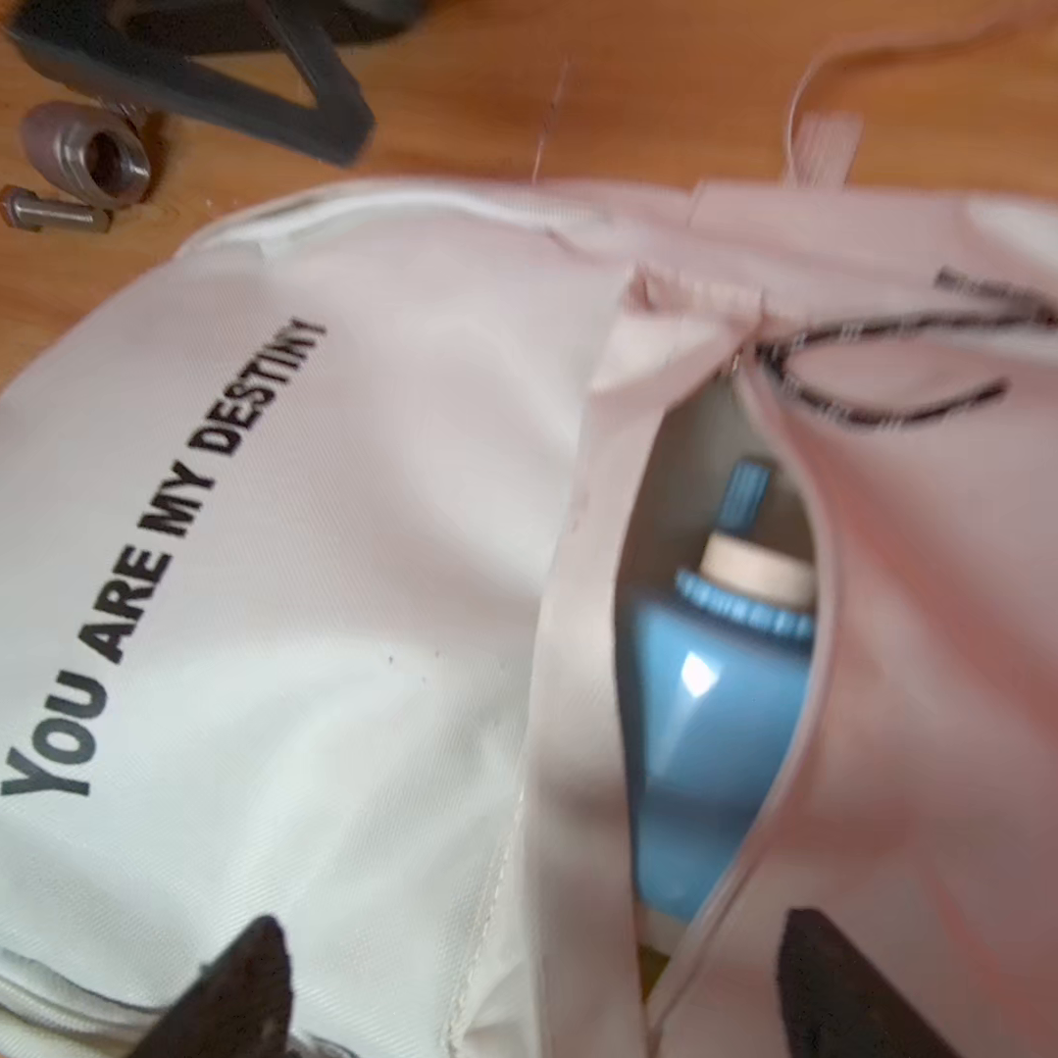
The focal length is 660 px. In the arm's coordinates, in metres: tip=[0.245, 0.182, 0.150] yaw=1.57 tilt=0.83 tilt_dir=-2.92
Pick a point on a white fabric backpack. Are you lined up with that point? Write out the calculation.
White fabric backpack: at (242, 655)
Where the gripper would land if lowered vertically: (642, 882)
Gap right in the image ≈ -0.082 m
Gap up in the image ≈ 0.051 m
Image right, in the arm's axes = (cos(yaw), sin(yaw)) = (cos(1.57), sin(1.57)) = (0.001, 1.000)
Image up, in the arm's axes = (-sin(yaw), cos(yaw)) = (-1.000, 0.001)
Move = gap right × image right + gap up × image up = -0.082 × (0.001, 1.000) + 0.051 × (-1.000, 0.001) = (-0.051, -0.082) m
New position = tip + move = (0.245, 0.182) + (-0.051, -0.082) = (0.194, 0.100) m
Distance to move = √((-0.051)² + (-0.082)²) = 0.097 m
Lined up (within 0.02 m)? 0.097 ≥ 0.02, so no
